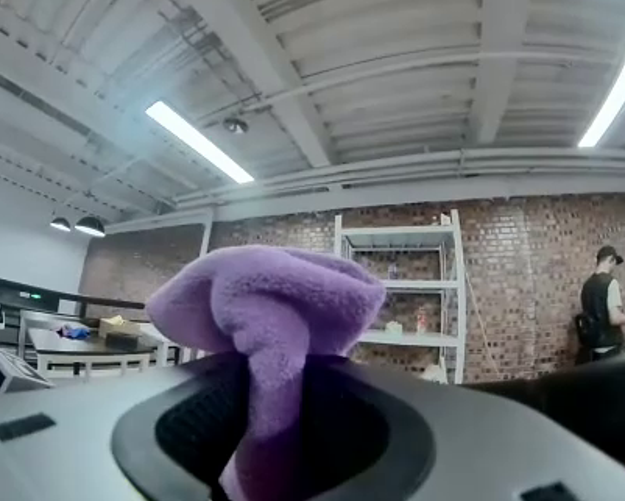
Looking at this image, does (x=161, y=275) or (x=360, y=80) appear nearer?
(x=360, y=80)

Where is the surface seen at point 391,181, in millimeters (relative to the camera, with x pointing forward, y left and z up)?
(2570, -916, 767)

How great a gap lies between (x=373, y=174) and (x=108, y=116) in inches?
113.51

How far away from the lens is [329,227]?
109.39 inches

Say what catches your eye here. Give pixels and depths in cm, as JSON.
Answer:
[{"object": "cloth", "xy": [267, 312], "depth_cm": 8.7}]

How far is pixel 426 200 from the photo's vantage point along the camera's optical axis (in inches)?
93.87

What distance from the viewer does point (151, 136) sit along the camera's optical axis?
7.156 ft

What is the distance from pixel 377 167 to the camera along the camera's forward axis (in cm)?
228.7

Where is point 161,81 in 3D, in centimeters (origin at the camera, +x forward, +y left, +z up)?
(152.9, 132.6, 152.9)

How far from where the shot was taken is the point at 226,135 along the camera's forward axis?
2.334 metres

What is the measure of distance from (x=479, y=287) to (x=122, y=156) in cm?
449.5

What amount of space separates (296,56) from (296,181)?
1.329 m

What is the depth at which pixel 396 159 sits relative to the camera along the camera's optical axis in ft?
6.864

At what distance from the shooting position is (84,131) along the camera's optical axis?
1664 mm

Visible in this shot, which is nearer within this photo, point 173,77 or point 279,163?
point 173,77

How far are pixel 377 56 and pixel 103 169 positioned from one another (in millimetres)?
4018

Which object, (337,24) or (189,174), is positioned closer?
(337,24)

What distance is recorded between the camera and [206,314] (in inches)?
3.86
